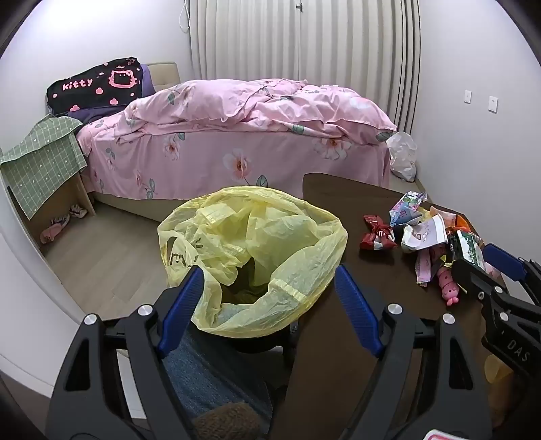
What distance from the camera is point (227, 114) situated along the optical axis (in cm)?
54.1

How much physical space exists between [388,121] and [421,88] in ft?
6.44

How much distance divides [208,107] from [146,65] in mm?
1914

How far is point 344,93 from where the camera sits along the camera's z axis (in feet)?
1.70

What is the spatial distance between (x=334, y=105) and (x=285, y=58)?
1930 millimetres

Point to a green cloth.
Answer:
(44, 162)

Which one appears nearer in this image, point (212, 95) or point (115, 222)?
point (212, 95)

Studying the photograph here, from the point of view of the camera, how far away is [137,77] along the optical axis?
4.470ft

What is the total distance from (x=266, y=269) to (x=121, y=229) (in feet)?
3.90

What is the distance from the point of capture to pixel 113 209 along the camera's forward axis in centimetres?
125.0

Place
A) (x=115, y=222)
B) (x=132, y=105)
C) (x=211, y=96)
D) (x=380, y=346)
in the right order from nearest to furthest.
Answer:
(x=380, y=346)
(x=211, y=96)
(x=132, y=105)
(x=115, y=222)

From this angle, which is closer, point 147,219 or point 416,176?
point 147,219

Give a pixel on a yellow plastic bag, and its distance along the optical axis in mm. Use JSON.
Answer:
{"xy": [257, 257], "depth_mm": 328}

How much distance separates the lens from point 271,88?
817 mm

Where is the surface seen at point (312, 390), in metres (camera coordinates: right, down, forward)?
(0.044, 0.171, 0.147)

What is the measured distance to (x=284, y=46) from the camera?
1738 mm

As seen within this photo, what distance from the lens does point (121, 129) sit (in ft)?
2.55

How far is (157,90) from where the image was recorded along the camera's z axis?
1.66 m

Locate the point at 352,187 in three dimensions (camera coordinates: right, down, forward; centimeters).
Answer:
(20.1, -6.8, 46.9)
